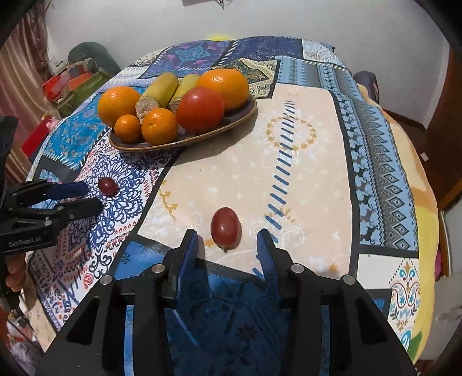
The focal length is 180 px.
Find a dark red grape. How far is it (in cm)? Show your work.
Position in the image: (225, 227)
Endpoints: (225, 207), (225, 248)
Size in pixels = 248 − 207 = 41 px
Real size ≈ 2.8 cm
Depth = focal length × real size ÷ size in pixels = 180 × 2.8 ÷ 41 = 12.3 cm
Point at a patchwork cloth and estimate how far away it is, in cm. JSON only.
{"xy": [313, 171], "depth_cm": 14.2}
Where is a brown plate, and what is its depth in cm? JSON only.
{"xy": [242, 114], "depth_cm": 18.2}
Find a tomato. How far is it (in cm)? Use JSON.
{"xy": [201, 107], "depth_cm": 14.8}
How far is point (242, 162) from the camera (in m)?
0.159
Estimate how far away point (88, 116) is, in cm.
27.1
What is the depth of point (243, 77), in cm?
18.0
